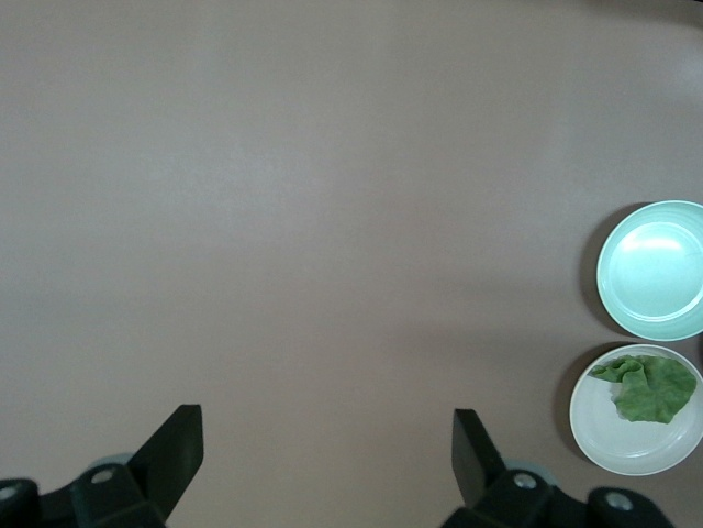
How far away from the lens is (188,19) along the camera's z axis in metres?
0.600

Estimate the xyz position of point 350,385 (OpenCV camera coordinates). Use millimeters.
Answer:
(-6, 176, 643)

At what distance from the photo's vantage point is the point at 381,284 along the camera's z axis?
0.628 metres

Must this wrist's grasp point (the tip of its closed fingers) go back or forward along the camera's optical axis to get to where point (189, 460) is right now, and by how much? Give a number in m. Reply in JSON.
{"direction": "back", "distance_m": 0.025}

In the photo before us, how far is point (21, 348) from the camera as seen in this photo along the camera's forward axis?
651 mm

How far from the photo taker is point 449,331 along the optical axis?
2.071 feet

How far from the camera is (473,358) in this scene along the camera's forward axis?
63.4cm

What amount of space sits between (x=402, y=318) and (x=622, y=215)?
0.350 meters

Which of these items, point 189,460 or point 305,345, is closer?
point 189,460

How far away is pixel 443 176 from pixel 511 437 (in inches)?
15.93

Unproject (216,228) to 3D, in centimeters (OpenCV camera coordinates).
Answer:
(-20.3, -6.0, 62.7)

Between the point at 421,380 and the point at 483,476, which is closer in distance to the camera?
the point at 483,476

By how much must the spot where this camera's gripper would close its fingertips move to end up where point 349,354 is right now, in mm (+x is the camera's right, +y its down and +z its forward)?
(3, 66, 474)

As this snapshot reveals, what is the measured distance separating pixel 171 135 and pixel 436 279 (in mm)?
439

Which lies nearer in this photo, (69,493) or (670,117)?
(69,493)

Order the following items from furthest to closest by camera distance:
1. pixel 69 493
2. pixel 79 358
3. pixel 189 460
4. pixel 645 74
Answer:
pixel 79 358
pixel 645 74
pixel 189 460
pixel 69 493

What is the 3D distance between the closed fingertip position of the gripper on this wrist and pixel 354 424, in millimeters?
514

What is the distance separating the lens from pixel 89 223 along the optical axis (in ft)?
2.068

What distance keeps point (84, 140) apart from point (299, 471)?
59.2cm

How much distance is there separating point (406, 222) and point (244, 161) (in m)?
0.252

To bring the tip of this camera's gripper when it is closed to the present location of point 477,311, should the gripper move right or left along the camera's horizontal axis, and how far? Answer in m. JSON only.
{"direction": "right", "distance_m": 0.191}

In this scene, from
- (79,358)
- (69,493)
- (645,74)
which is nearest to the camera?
(69,493)

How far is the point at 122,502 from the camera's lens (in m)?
0.093

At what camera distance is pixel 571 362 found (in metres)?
0.630

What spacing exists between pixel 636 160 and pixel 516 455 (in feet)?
1.536

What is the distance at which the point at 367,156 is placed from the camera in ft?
2.007

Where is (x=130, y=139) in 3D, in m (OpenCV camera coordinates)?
(-0.328, -0.189, 0.617)
